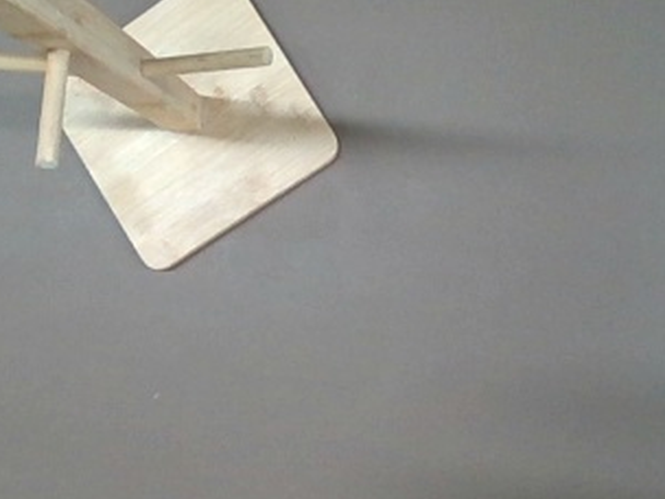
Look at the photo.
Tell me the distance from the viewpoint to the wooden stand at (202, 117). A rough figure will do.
Close to 0.59 meters.
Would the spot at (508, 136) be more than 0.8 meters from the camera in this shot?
no
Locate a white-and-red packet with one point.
This image doesn't seem to have a white-and-red packet in it.
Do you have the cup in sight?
no
